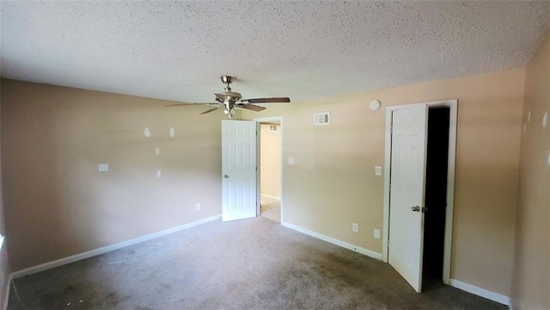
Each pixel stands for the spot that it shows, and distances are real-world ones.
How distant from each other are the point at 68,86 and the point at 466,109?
15.1 feet

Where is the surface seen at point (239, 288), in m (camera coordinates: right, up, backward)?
(-0.38, -1.43, -2.45)

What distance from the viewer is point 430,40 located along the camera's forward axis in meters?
1.54

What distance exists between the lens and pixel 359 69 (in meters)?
2.15

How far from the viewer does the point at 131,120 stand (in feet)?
11.2

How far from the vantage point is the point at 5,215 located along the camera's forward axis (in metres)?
2.49

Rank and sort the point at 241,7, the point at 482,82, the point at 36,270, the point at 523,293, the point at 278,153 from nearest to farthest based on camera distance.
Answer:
the point at 241,7, the point at 523,293, the point at 482,82, the point at 36,270, the point at 278,153

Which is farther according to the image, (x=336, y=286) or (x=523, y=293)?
(x=336, y=286)

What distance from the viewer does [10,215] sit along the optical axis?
2525 millimetres

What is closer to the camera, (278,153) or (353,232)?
(353,232)

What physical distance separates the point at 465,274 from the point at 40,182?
4.88 m

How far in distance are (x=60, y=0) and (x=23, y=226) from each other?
2.85m

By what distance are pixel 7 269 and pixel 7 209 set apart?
630mm

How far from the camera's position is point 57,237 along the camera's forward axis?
282cm

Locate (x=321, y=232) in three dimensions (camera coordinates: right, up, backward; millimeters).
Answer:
(767, -1274, -3719)

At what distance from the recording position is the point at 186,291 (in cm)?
240

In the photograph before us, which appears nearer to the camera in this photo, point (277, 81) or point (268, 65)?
point (268, 65)

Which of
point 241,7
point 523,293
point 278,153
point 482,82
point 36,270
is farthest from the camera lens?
point 278,153

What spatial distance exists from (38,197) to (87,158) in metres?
0.65

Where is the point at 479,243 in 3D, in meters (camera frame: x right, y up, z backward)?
(2.09, -0.90, -2.31)

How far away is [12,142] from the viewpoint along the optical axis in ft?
8.18

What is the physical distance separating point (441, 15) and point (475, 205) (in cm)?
204

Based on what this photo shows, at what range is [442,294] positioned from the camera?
2.34m
